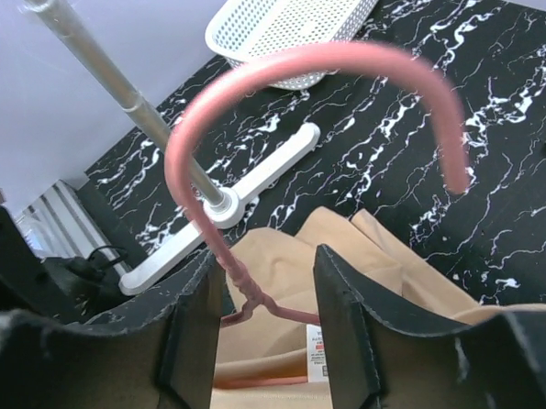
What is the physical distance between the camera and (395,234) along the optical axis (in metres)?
0.46

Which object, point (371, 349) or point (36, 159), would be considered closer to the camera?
point (371, 349)

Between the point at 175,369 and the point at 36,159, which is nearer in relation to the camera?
the point at 175,369

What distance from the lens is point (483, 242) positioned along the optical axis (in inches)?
16.79

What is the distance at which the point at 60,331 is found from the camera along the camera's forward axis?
4.0cm

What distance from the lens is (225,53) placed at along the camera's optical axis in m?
0.60

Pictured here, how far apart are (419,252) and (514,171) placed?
16.2cm

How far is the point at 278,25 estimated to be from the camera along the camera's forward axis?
71.0 centimetres

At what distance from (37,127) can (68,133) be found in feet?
0.16

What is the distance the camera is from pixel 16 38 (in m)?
0.52

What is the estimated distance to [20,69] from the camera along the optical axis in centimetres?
54.5

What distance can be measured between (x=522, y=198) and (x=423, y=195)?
0.371ft

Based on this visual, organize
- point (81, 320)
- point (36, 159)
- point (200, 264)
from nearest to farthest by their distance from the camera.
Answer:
point (200, 264)
point (81, 320)
point (36, 159)

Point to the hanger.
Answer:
(340,57)

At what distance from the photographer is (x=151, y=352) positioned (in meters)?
0.06

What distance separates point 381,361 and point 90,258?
1.932 ft

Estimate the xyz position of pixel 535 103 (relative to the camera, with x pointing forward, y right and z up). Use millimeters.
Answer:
(491, 361, 139)

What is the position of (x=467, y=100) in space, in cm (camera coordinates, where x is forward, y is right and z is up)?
(52.2, 28.4, 15.2)
